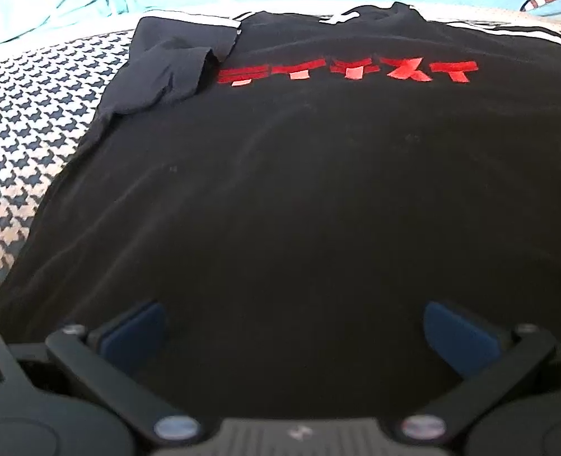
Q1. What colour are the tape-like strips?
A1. The strips are red.

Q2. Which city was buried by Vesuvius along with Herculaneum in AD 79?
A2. Pompeii

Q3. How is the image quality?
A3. Bright at the top, slightly soft

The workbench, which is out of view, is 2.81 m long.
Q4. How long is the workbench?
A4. The workbench is 2.81 m long.

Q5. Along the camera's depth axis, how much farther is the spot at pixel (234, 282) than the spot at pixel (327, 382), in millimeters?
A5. It's 35mm deeper.

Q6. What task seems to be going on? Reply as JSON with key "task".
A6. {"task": "folding or spreading out a garment"}

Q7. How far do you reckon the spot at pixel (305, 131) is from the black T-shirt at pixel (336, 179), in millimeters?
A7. Around 52mm, point to point.

